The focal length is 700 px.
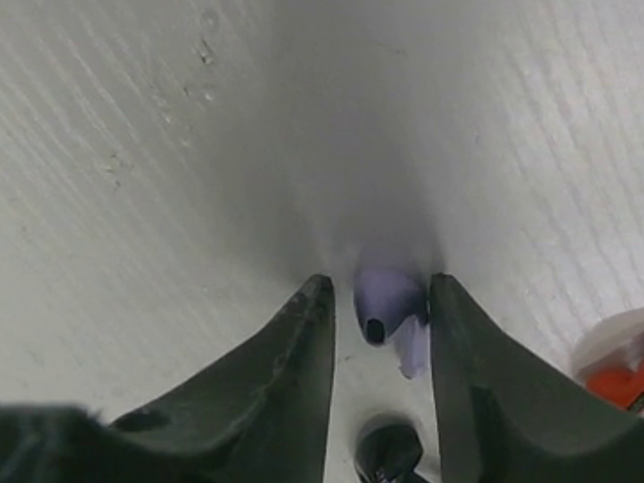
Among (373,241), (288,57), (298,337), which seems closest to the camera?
(298,337)

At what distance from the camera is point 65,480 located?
35 mm

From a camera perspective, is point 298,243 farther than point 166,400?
Yes

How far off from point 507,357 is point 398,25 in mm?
60

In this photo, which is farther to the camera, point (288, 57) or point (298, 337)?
point (288, 57)

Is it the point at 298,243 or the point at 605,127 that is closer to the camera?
the point at 605,127

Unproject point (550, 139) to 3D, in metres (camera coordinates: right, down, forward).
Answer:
(0.044, -0.019, 0.129)

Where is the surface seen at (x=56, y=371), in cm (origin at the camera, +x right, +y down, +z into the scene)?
(-6.3, 3.1, 17.4)

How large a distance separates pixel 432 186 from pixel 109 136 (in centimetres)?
6.3

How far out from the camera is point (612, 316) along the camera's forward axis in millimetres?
151

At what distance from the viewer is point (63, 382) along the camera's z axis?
0.176m

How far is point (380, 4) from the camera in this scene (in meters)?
0.118

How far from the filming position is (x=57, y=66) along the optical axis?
13.0 centimetres

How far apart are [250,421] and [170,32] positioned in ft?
0.255

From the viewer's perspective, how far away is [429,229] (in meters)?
0.142

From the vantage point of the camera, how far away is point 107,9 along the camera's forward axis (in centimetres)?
12.3

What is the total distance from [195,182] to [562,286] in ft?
0.265

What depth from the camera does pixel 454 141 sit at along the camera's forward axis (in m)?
0.131

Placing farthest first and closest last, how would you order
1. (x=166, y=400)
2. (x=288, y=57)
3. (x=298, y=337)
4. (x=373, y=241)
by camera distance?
(x=373, y=241) > (x=288, y=57) > (x=298, y=337) > (x=166, y=400)

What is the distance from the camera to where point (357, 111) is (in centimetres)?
12.9

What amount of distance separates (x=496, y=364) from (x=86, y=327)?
0.106 m

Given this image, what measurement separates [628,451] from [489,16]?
0.095 m

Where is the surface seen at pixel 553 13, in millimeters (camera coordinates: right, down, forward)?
(40, -40, 115)
